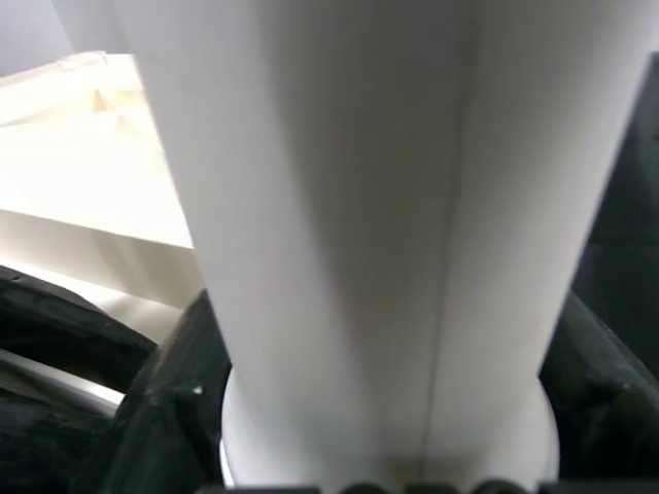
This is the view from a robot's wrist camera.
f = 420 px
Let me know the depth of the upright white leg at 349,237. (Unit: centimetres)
Roughly 5.4 cm from the viewpoint.
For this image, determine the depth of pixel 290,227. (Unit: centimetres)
Depth: 5.5 cm.
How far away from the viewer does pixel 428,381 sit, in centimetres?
Estimated at 6.6 cm.
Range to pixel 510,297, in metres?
Close to 0.061 m.
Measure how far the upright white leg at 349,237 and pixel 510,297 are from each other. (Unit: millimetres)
Close to 27 mm.
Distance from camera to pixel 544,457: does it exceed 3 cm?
Yes
